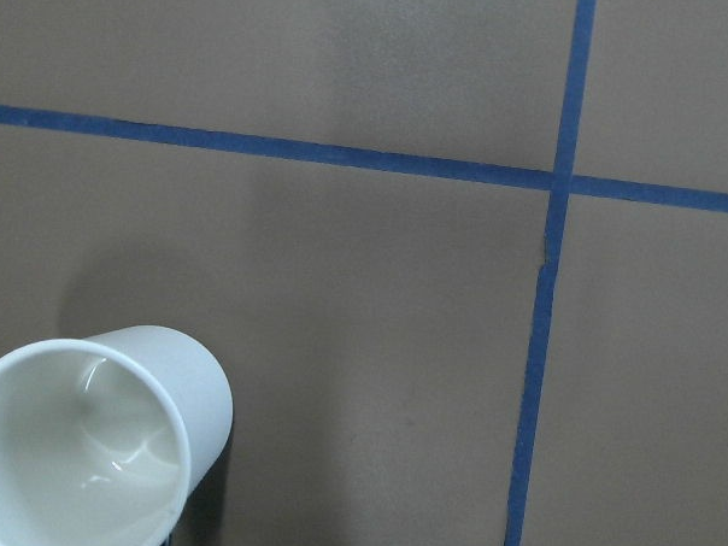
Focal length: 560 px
Question: Let me check the distance from the surface at (x=334, y=187) to the surface at (x=164, y=286).
Answer: Around 0.107 meters

Question: What is the distance between the camera and the surface at (x=657, y=259)?
Answer: Around 0.298 meters

Question: depth from camera for the surface at (x=229, y=368)
Answer: Around 0.305 meters

Question: How far apart are the surface at (x=35, y=336) and the surface at (x=414, y=500) in real space, point to point?
Answer: Around 0.226 meters

Question: What's the distance from my viewpoint to the surface at (x=164, y=286)?
Answer: Around 0.304 meters

Question: Work out how far the surface at (x=334, y=187) is from the camera's viewpoint.
Answer: Around 0.300 meters

Question: Let me know whether the surface at (x=414, y=500) is farther from the camera than 0.52 meters. Yes or no?
Answer: No

